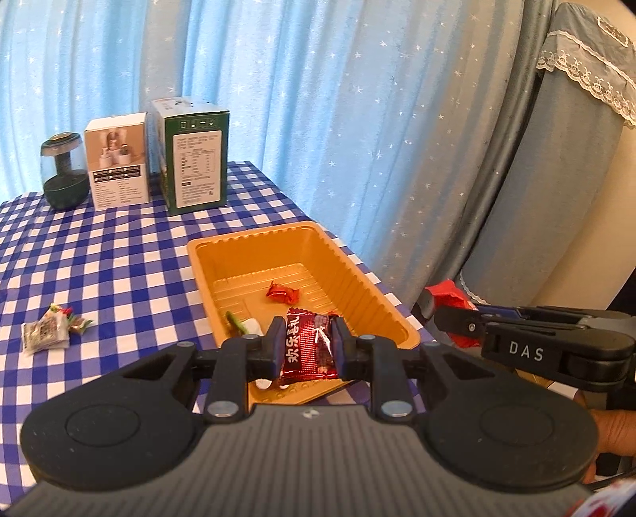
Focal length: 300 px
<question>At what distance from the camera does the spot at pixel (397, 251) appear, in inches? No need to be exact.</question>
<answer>The camera is 54 inches from the spot at pixel (397, 251).</answer>
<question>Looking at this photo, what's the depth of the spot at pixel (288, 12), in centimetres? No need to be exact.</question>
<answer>It's roughly 66 centimetres from the lens.</answer>
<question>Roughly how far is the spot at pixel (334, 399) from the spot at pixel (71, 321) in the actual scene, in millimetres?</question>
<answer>368 millimetres or so.</answer>
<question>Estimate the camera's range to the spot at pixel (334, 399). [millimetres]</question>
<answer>319 millimetres.</answer>
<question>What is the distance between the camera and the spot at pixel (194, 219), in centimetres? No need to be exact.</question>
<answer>I'd estimate 57 centimetres.</answer>
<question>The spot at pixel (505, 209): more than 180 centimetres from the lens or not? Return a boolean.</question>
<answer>False</answer>
